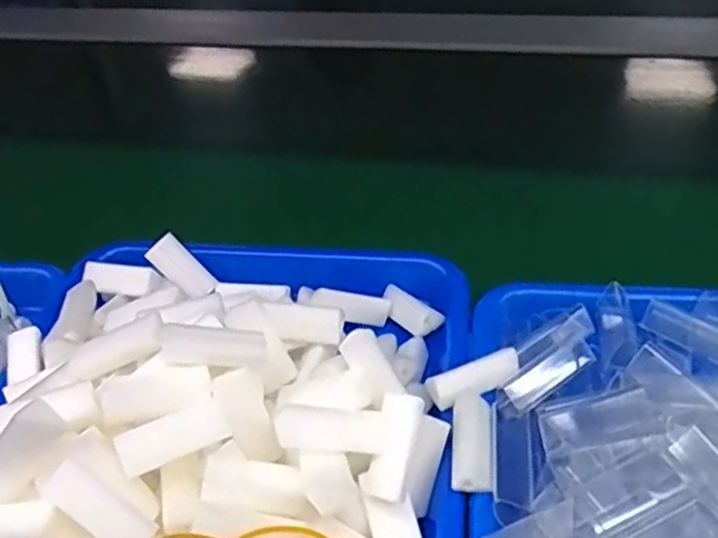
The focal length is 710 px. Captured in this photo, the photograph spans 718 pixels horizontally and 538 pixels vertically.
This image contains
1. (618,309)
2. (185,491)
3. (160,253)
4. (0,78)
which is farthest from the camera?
(0,78)

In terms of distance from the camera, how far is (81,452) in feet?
0.92

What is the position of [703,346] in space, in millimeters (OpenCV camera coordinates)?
(184, 41, 377)

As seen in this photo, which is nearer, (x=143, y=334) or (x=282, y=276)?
(x=143, y=334)

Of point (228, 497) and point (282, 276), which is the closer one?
point (228, 497)

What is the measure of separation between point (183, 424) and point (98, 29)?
0.80 meters

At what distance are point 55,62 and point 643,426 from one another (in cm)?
98.0

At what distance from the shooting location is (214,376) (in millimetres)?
322

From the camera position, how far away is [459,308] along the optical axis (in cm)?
40.7

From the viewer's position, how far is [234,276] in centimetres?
45.2

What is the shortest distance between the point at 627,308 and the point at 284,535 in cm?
22.7

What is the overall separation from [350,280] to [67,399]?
0.20 meters

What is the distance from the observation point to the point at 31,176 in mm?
890

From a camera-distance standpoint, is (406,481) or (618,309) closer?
(406,481)

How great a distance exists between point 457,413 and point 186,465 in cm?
12.8

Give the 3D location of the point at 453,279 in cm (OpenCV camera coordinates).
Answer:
(5.6, 0.6, 41.9)

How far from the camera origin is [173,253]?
45.3 cm

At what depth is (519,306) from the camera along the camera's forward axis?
0.41 m

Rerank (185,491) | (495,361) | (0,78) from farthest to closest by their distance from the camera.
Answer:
1. (0,78)
2. (495,361)
3. (185,491)

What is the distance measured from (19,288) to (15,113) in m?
0.71

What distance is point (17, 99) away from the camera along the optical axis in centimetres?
102.8

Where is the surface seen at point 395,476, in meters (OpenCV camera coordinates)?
(0.016, 0.090, 0.308)

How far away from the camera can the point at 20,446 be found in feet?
0.90
